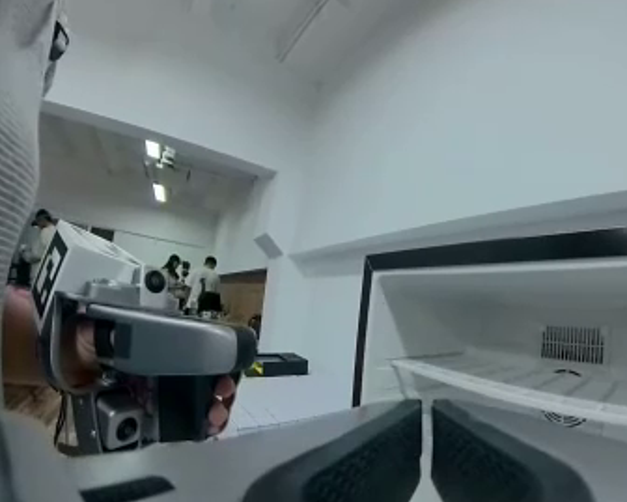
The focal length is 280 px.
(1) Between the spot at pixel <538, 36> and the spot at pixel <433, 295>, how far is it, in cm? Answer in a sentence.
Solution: My estimate is 104.9 centimeters.
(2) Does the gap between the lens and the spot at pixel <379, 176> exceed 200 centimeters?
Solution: nope
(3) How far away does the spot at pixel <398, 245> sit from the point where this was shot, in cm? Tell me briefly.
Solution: Around 127.6 centimeters.
